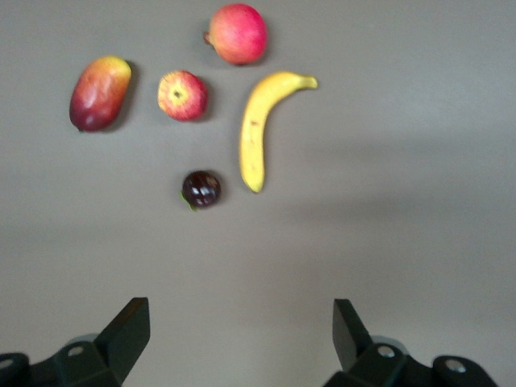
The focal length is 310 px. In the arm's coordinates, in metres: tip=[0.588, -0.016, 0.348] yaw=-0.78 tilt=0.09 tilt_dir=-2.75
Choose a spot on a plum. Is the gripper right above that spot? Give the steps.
Plum: pixel (200, 189)
Going straight down, the gripper lands at: (261, 198)
Offset right in the image ≈ -0.090 m
Offset up in the image ≈ 0.024 m
Image right, in the arm's axes = (cos(yaw), sin(yaw)) = (cos(-0.78), sin(-0.78)) = (0.711, -0.703)
Image up, in the arm's axes = (-sin(yaw), cos(yaw)) = (0.703, 0.711)
Move = offset right × image right + offset up × image up = -0.090 × (0.711, -0.703) + 0.024 × (0.703, 0.711) = (-0.047, 0.080) m
Goal = tip + move = (0.588, -0.016) + (-0.047, 0.080) = (0.541, 0.064) m
Length of the move = √((-0.047)² + 0.080²) = 0.093 m
Lined up (within 0.02 m)? 0.093 ≥ 0.02, so no
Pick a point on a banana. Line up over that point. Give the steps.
Banana: pixel (262, 124)
Going straight down, the gripper lands at: (261, 198)
Offset right in the image ≈ 0.004 m
Offset up in the image ≈ 0.118 m
Image right, in the arm's axes = (cos(yaw), sin(yaw)) = (cos(-0.78), sin(-0.78)) = (0.711, -0.703)
Image up, in the arm's axes = (-sin(yaw), cos(yaw)) = (0.703, 0.711)
Move = offset right × image right + offset up × image up = 0.004 × (0.711, -0.703) + 0.118 × (0.703, 0.711) = (0.086, 0.081) m
Goal = tip + move = (0.588, -0.016) + (0.086, 0.081) = (0.674, 0.065) m
Length of the move = √(0.086² + 0.081²) = 0.118 m
Already lined up (within 0.02 m)? 0.118 ≥ 0.02, so no
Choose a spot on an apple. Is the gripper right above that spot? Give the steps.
Apple: pixel (183, 96)
Going straight down, the gripper lands at: (261, 198)
Offset right in the image ≈ -0.102 m
Offset up in the image ≈ 0.156 m
Image right, in the arm's axes = (cos(yaw), sin(yaw)) = (cos(-0.78), sin(-0.78)) = (0.711, -0.703)
Image up, in the arm's axes = (-sin(yaw), cos(yaw)) = (0.703, 0.711)
Move = offset right × image right + offset up × image up = -0.102 × (0.711, -0.703) + 0.156 × (0.703, 0.711) = (0.037, 0.183) m
Goal = tip + move = (0.588, -0.016) + (0.037, 0.183) = (0.625, 0.167) m
Length of the move = √(0.037² + 0.183²) = 0.187 m
Lined up (within 0.02 m)? 0.187 ≥ 0.02, so no
